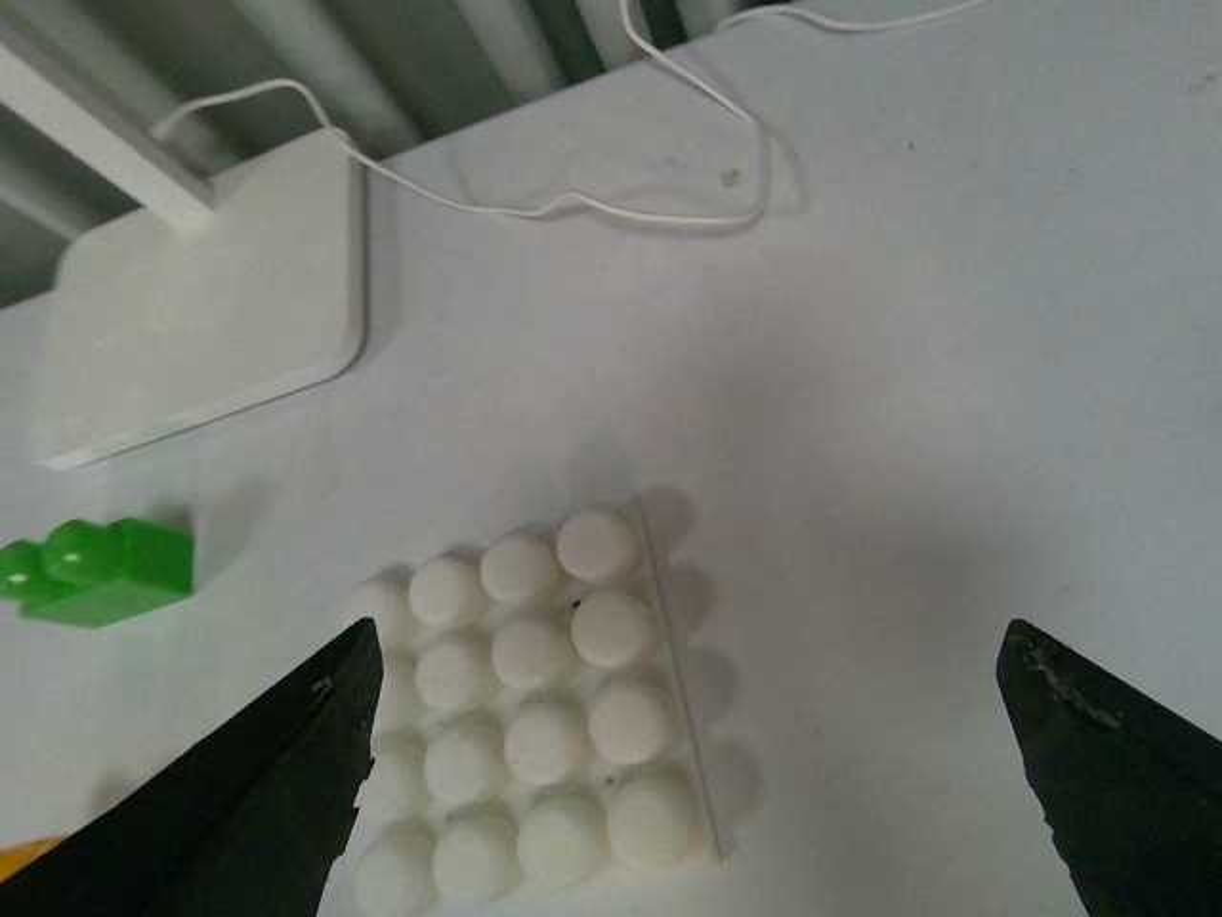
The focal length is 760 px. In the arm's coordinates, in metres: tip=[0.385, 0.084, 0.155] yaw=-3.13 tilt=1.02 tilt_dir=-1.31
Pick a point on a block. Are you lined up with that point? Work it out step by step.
Block: at (96, 574)
Where the gripper would land, going straight down: (830, 755)
Offset right in the picture ~ -0.288 m
Offset up in the picture ~ 0.073 m
Picture right, in the arm's axes = (cos(yaw), sin(yaw)) = (cos(-3.13), sin(-3.13)) = (-1.000, -0.012)
Picture up, in the arm's axes = (-sin(yaw), cos(yaw)) = (0.012, -1.000)
Move = offset right * picture right + offset up * picture up = -0.288 * (-1.000, -0.012) + 0.073 * (0.012, -1.000) = (0.289, -0.070) m
New position = tip + move = (0.385, 0.084) + (0.289, -0.070) = (0.674, 0.014) m
Distance to move = sqrt(0.289**2 + (-0.070)**2) = 0.297 m
Lined up (within 0.02 m)? 0.297 >= 0.02, so no
